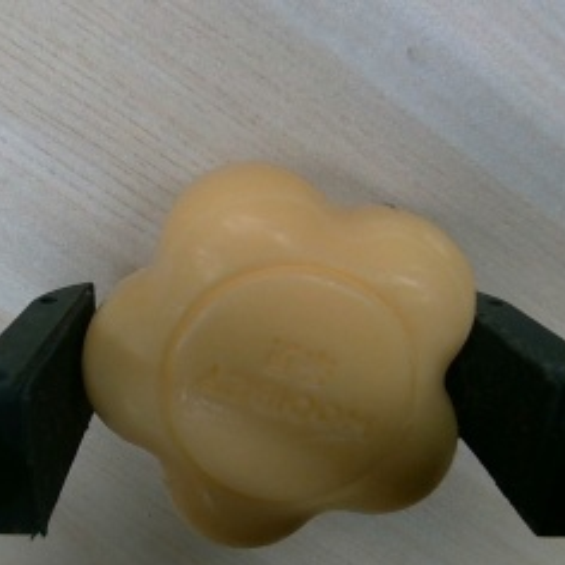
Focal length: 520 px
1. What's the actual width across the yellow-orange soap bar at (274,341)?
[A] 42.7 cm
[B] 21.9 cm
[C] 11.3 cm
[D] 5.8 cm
D
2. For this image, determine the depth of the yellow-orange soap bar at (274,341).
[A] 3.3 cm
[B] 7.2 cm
B
